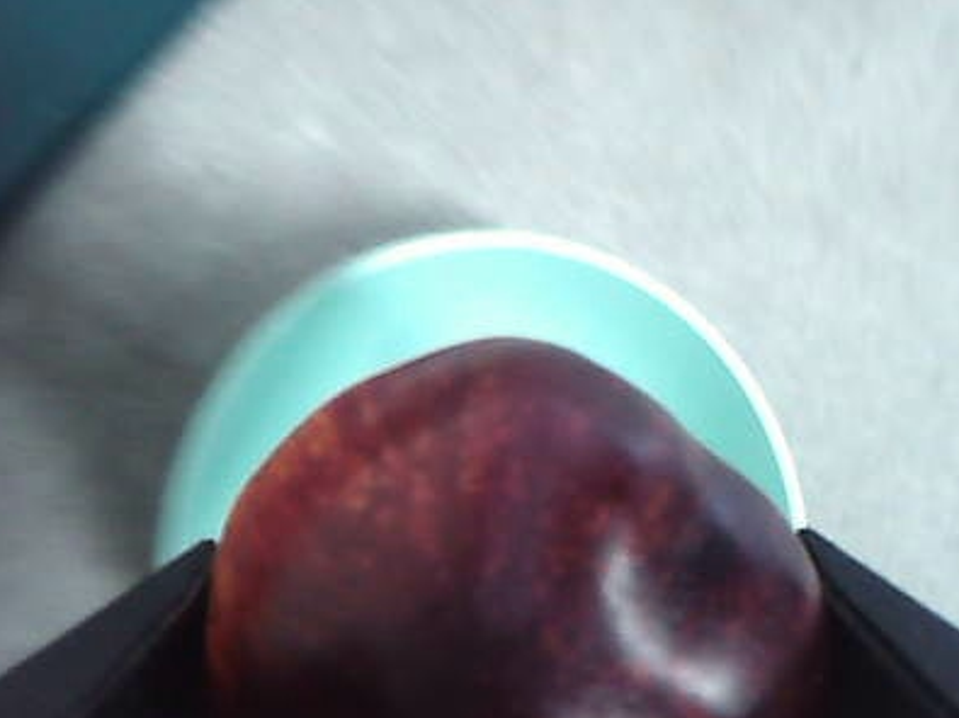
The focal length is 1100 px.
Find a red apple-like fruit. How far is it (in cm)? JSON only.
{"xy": [518, 634], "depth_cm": 8.9}
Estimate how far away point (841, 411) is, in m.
0.289
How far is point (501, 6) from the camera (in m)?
0.296
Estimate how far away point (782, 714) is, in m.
0.094
